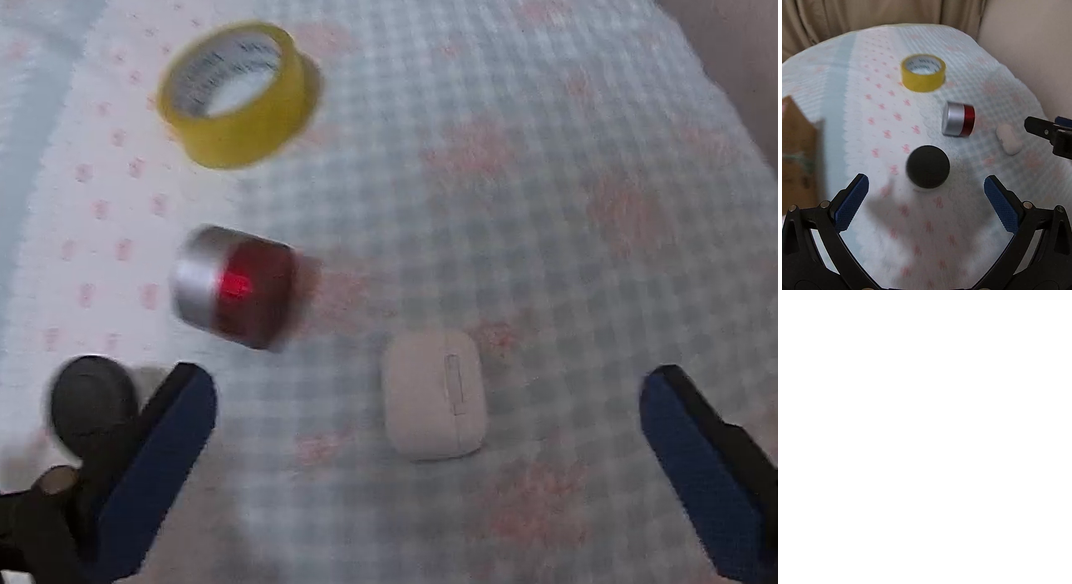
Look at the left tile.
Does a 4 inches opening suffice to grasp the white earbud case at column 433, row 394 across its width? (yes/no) Yes
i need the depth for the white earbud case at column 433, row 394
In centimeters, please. Approx. 21.4 centimeters
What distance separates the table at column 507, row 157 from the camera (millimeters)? Approx. 284 millimeters
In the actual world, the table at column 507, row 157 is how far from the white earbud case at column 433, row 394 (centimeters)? Approx. 13.8 centimeters
